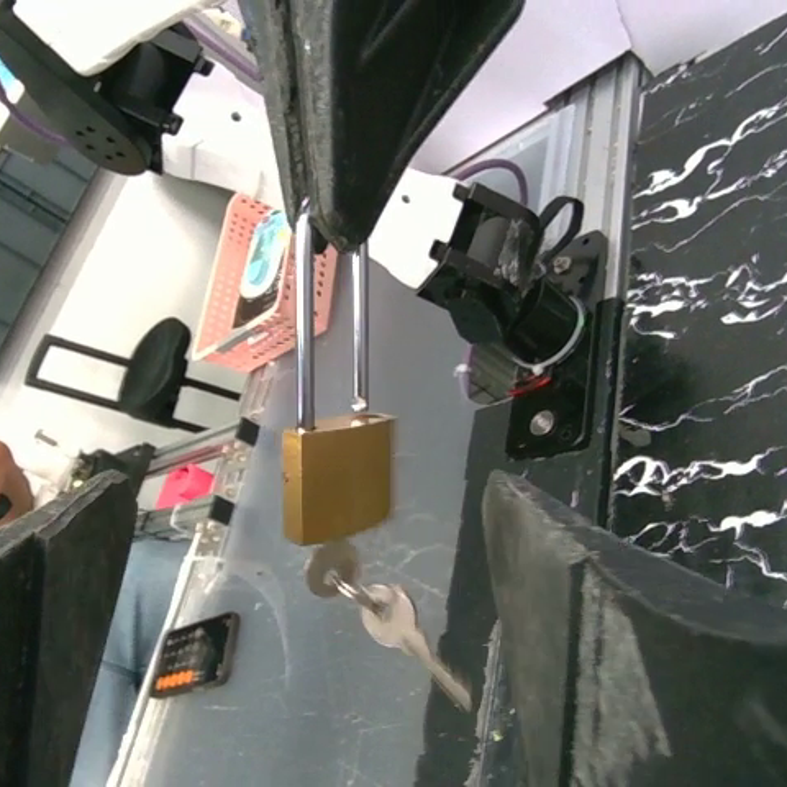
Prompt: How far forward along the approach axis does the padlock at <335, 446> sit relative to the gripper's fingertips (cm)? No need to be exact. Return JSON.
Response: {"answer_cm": 1}

